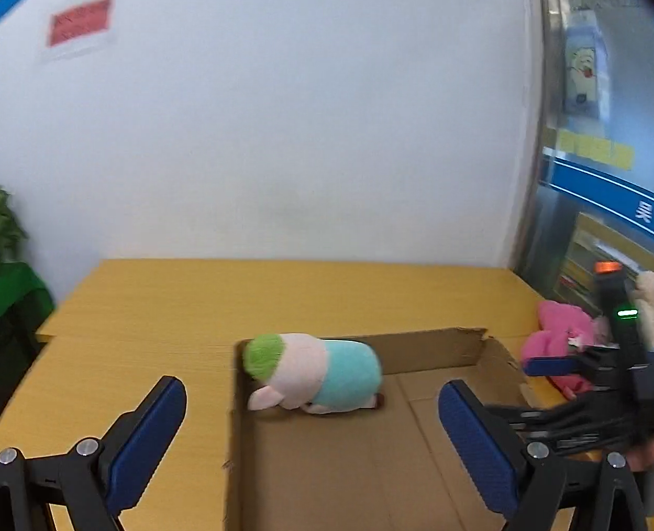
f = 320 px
The estimated depth of the surface at x=307, y=529 from the camera is 10.5 inches.
The surface at x=428, y=318 lies at roughly 28.1 inches from the camera.
The surface at x=290, y=434 lies at a distance from the surface at x=476, y=498 of about 10.7 inches.
The 3D distance between the surface at x=403, y=327 and the surface at x=84, y=478 comes to 26.4 inches.
